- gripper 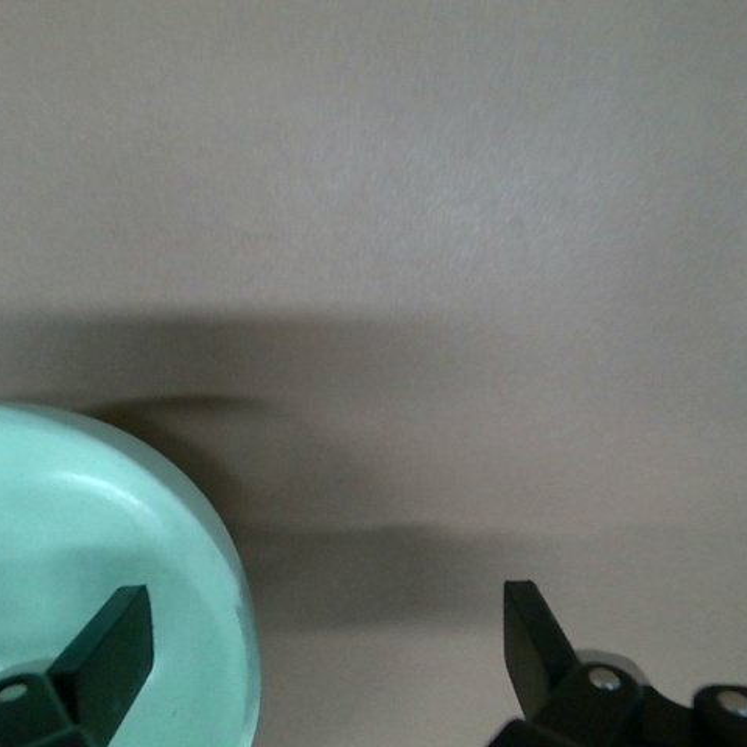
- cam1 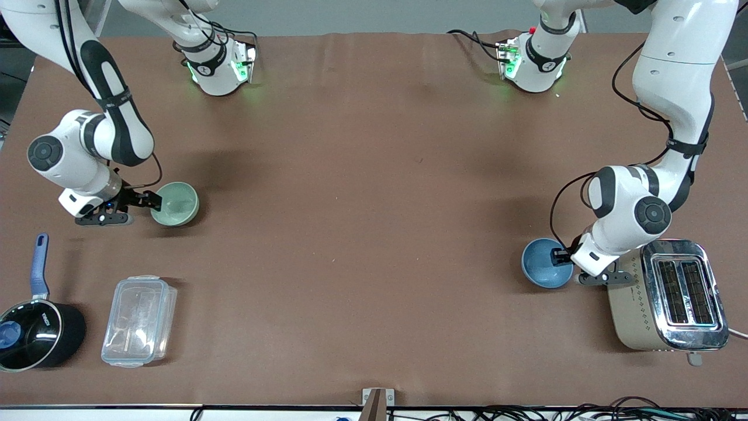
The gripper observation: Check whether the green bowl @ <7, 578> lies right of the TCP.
no
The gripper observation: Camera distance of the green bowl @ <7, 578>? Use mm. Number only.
181
